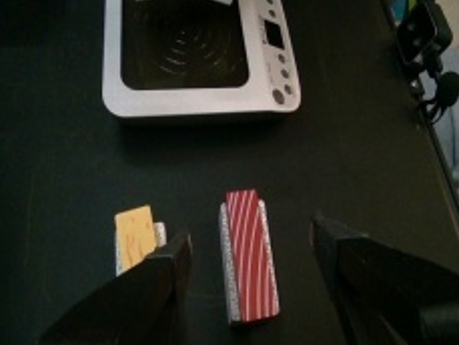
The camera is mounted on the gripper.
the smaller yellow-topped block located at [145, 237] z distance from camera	21 centimeters.
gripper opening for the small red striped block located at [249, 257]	4 centimeters.
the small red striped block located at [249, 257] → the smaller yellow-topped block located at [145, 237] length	7 centimeters.
